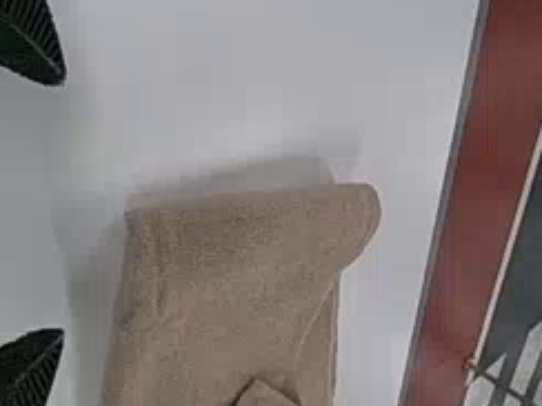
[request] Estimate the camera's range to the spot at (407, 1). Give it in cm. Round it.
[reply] 35
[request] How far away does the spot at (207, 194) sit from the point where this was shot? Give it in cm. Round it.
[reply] 30
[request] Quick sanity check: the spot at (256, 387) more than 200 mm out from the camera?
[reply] yes
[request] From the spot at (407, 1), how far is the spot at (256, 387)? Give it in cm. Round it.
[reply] 31
